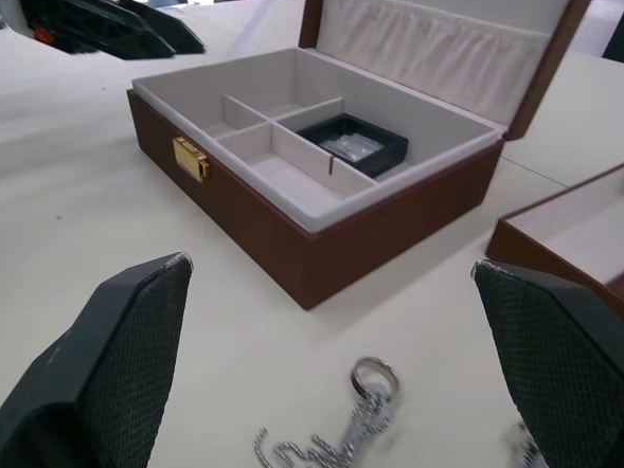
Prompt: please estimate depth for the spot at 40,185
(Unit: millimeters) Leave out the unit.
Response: 299

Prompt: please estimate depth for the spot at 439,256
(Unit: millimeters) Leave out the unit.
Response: 262

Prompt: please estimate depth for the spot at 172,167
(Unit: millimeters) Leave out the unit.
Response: 302

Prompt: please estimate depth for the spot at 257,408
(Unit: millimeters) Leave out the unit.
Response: 179

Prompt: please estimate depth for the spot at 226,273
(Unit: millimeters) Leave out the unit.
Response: 242

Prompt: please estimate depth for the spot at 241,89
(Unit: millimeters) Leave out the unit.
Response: 376

